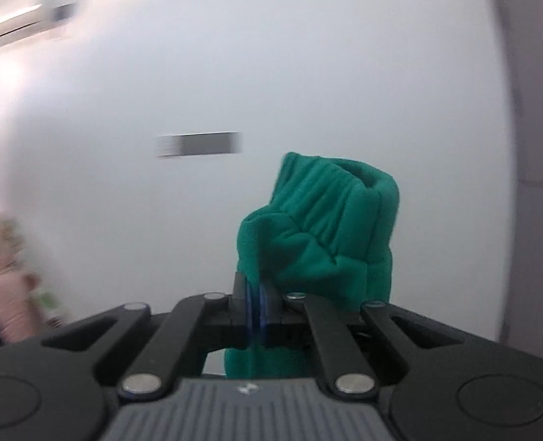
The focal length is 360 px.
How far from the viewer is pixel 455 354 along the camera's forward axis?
0.212 feet

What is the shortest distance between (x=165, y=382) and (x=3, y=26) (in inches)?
91.93

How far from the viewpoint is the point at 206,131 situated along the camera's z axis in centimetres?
159.9

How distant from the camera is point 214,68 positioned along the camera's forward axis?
156.6cm

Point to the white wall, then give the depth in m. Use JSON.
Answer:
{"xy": [244, 36], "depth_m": 1.543}

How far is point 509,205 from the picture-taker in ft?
5.00

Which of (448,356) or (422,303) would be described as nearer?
(448,356)

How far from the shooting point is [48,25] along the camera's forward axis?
1.50 metres

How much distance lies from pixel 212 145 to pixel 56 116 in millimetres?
891

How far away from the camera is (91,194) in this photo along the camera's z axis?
5.399 ft

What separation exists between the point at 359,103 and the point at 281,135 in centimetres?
39.2

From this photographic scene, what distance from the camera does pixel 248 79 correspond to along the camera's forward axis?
156.7 cm

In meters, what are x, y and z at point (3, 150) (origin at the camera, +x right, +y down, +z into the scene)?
(-1.550, -0.379, 1.652)

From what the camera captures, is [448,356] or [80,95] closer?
[448,356]

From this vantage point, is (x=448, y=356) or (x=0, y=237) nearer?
(x=448, y=356)

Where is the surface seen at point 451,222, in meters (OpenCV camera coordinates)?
(0.866, 0.021, 1.591)

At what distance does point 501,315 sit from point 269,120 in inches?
60.47

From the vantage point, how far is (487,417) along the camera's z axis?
0.05 m
